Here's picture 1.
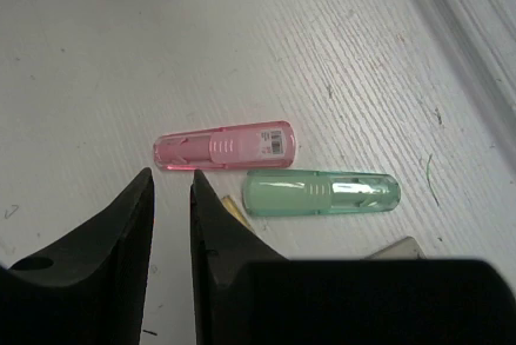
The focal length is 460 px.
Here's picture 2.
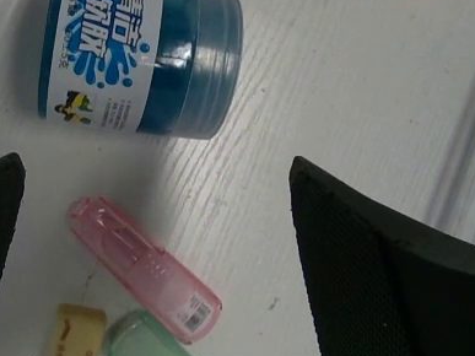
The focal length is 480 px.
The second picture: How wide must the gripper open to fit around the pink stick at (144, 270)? 2.3 cm
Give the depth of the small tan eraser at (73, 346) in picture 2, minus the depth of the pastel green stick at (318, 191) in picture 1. -4.3 cm
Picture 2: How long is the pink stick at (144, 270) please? 8.6 cm
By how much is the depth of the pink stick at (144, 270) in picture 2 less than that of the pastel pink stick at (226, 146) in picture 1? 5.1 cm
